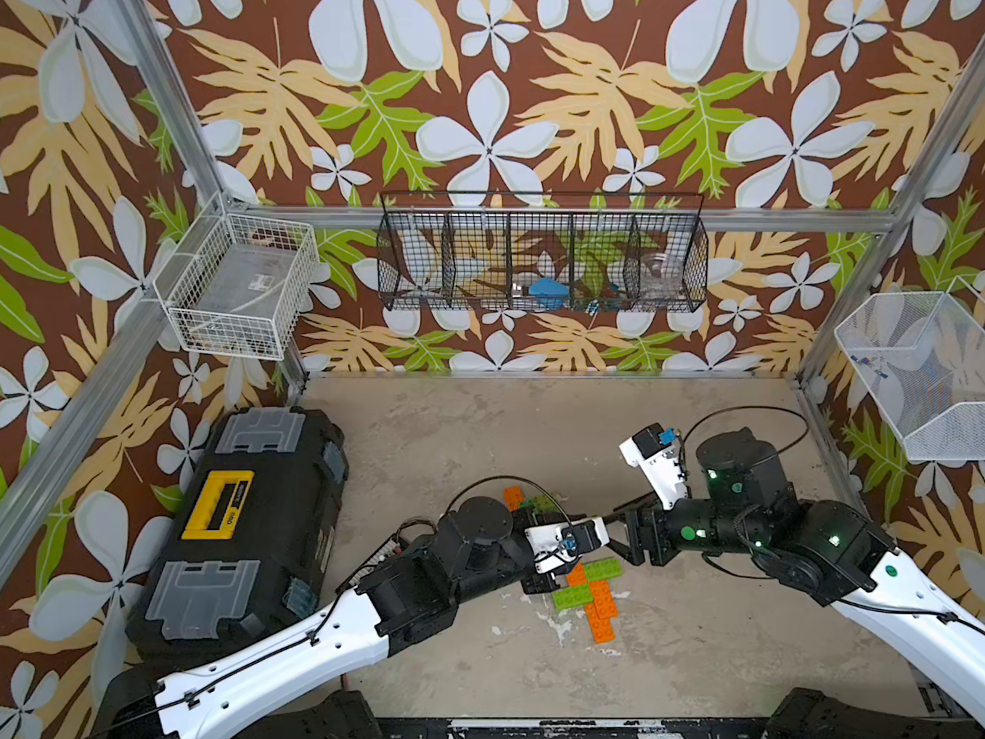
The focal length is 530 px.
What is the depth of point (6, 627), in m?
0.559
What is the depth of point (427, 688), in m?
0.818
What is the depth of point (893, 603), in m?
0.433
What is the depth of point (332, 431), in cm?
96.0
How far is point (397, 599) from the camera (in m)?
0.519
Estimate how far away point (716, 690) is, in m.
0.815
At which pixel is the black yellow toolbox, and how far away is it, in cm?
(244, 562), 74.4 cm
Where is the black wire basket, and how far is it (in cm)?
(618, 252), 98.8 cm
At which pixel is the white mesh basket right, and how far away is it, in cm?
(929, 362), 89.5 cm
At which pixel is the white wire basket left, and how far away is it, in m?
(234, 286), 0.868 m
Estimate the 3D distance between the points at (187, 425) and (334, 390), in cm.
38.2
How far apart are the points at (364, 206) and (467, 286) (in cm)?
25.8
